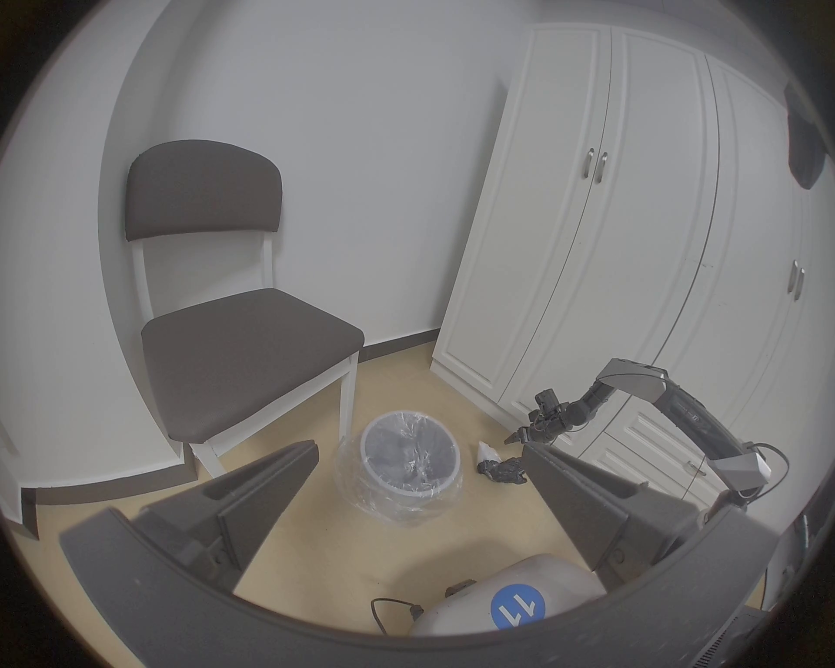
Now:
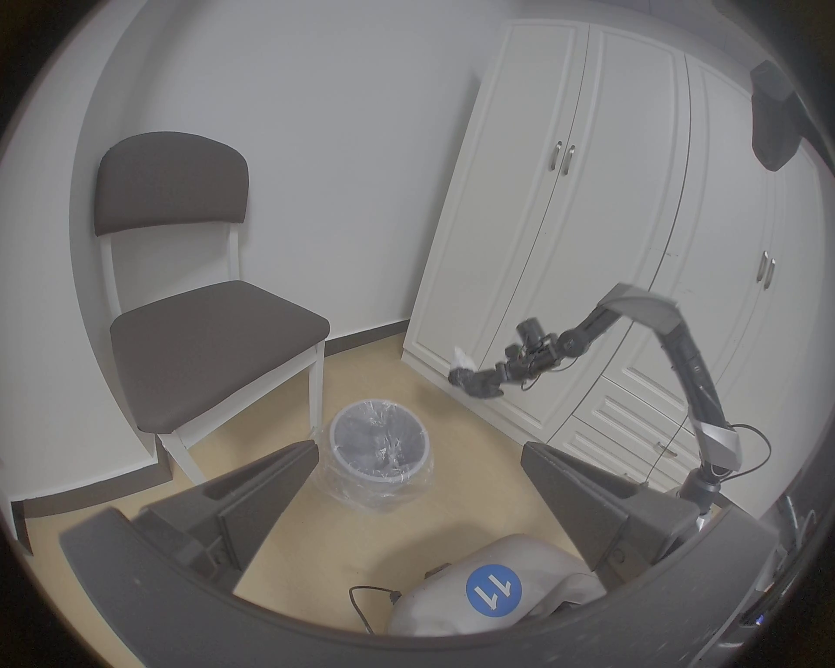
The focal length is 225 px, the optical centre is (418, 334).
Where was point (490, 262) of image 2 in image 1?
[524, 273]
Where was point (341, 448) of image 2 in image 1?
[371, 459]
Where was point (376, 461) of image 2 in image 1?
[405, 473]
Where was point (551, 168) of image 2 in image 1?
[584, 176]
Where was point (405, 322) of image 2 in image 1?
[434, 332]
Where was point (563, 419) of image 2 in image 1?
[594, 435]
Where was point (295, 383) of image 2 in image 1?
[327, 392]
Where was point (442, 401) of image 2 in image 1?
[473, 415]
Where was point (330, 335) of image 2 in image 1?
[363, 346]
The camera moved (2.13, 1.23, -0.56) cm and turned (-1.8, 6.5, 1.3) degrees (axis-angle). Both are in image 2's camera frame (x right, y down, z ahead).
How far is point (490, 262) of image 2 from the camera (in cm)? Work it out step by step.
Match in image 1: (524, 273)
Lens distortion: small
With the camera's turn undone = (524, 273) rotated by (1.8, -6.5, -1.3) degrees = (494, 266)
Parallax in x = 494 - 490 = 4 px, too small to triangulate
Depth by eye ~ 79.0 cm
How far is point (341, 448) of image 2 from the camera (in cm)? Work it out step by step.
Match in image 1: (371, 459)
Lens distortion: too large to triangulate
Depth by eye ~ 43.7 cm
